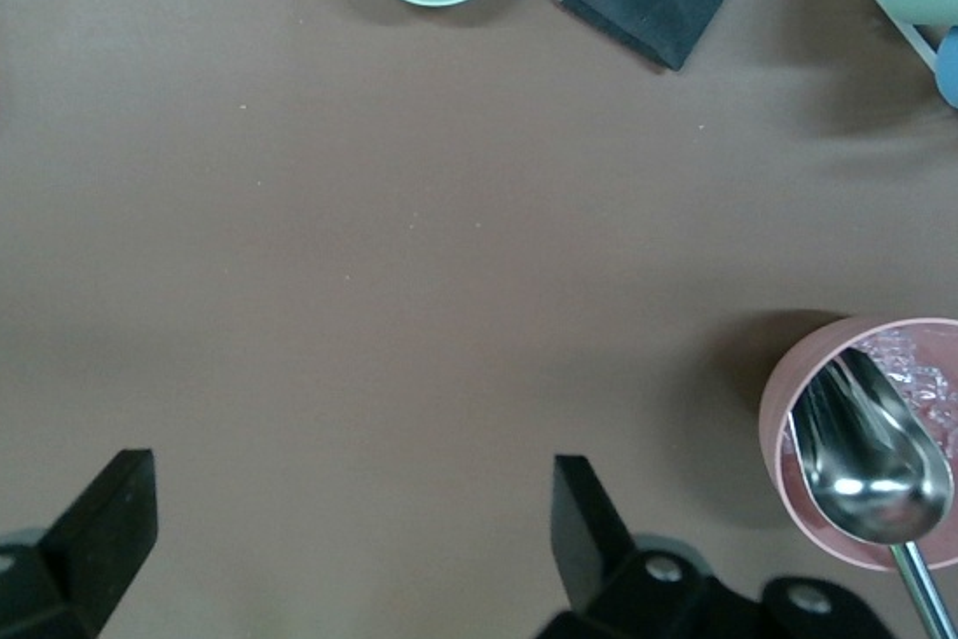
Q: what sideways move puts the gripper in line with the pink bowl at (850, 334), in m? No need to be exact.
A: Right by 0.33 metres
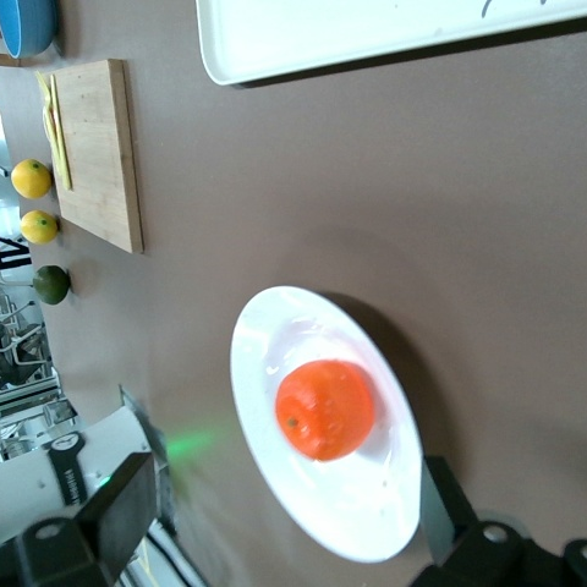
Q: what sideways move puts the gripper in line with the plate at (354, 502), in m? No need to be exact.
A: Right by 0.04 metres
